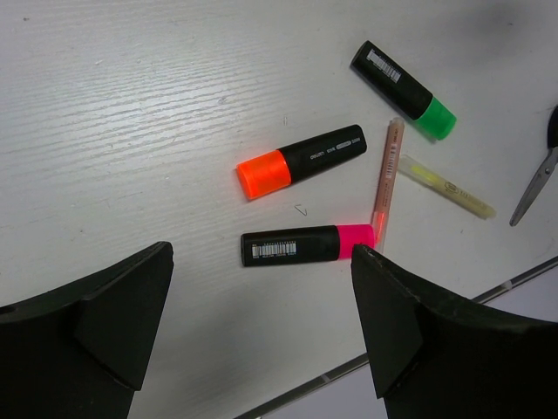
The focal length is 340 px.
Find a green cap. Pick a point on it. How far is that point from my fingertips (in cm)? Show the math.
Where the fingertips would meet: pixel (260, 251), depth ≈ 14.9 cm
Green cap: pixel (437, 121), depth ≈ 28.8 cm
Forward = object depth - fingertip depth = 28.8 - 14.9 = 13.9 cm
Right of the fingertips ≈ 14.5 cm
Down from the fingertips ≈ -9.4 cm
Total distance = sqrt(forward^2 + right^2 + down^2) = sqrt(13.9^2 + 14.5^2 + (-9.4)^2) = 22.2 cm
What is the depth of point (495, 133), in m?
0.331
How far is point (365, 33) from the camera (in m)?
0.278
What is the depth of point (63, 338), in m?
0.075
